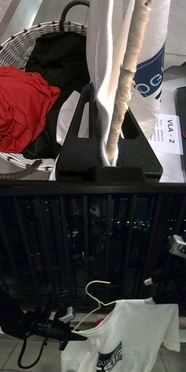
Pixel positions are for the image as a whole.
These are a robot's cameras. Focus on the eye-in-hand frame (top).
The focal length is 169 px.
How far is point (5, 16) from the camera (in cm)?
58.6
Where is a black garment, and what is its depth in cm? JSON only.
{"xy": [59, 62], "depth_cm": 43.7}
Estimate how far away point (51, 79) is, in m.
0.42
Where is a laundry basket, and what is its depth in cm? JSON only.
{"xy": [15, 49], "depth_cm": 47.4}
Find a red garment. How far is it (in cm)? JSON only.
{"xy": [8, 103], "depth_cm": 34.3}
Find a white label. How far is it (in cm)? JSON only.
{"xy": [167, 134], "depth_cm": 43.8}
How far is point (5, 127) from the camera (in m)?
0.35
